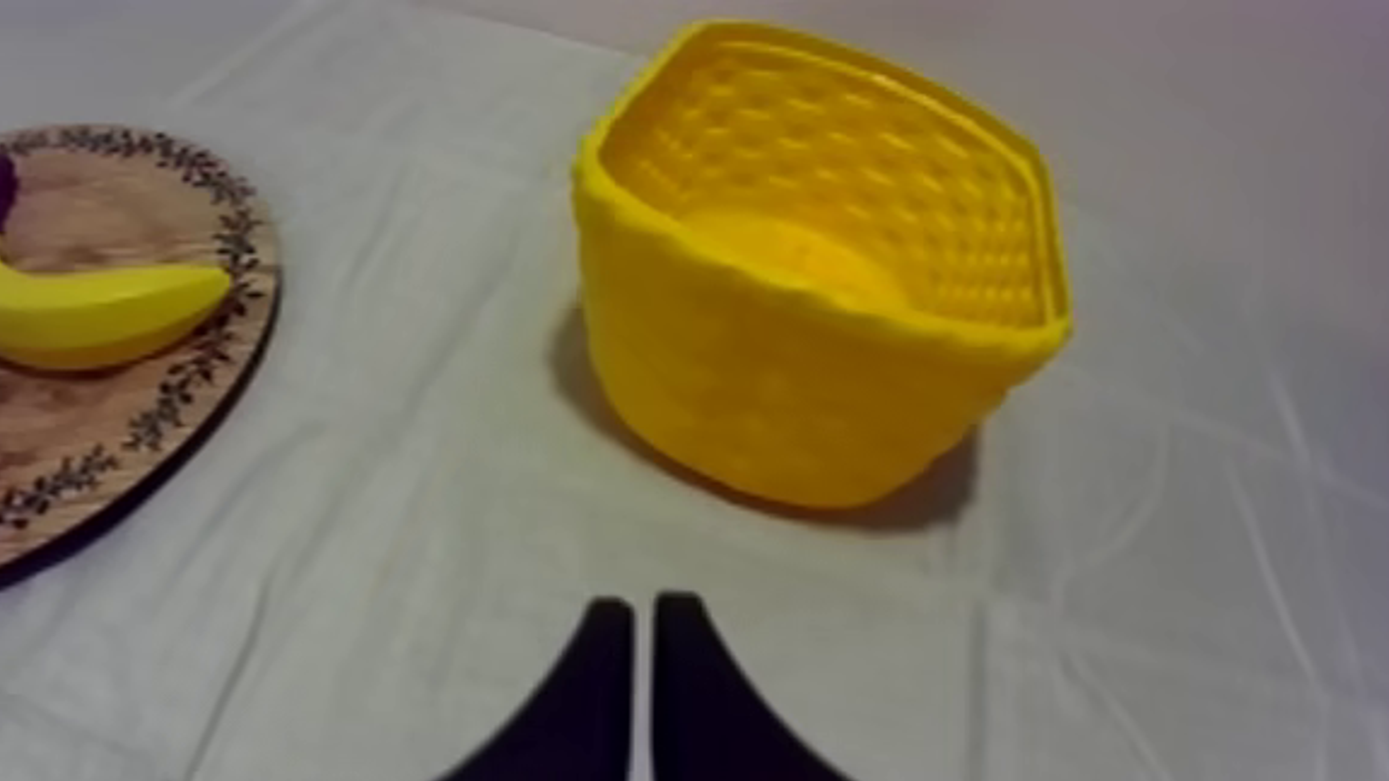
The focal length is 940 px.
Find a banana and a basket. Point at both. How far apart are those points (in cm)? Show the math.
Banana: pixel (83, 309), depth ~ 29.5 cm
Basket: pixel (809, 290), depth ~ 27.3 cm
Difference in the image plane ~ 26.0 cm
Depth difference = 29.5 - 27.3 = 2.2 cm
Total distance = sqrt(difference in the image plane**2 + depth difference**2) = sqrt(26.0**2 + 2.2**2) = 26.1 cm
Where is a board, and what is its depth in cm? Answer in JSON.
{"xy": [109, 447], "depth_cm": 29.0}
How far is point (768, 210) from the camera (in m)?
0.475
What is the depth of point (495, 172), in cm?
46.6
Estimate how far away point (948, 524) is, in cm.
37.4
